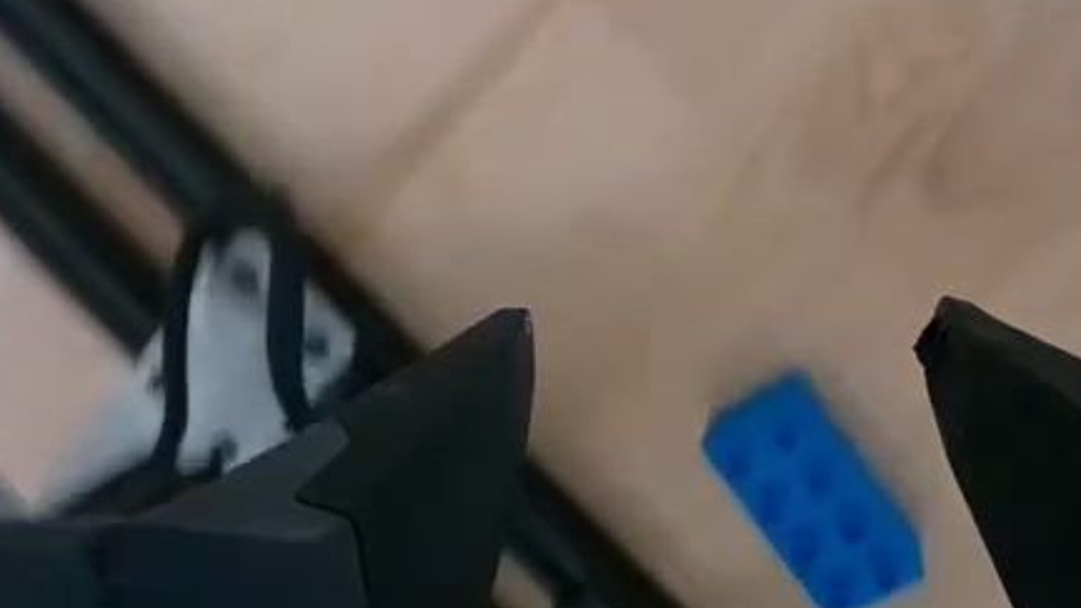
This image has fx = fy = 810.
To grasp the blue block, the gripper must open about 34mm.
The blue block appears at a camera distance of 223mm.
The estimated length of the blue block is 66mm.
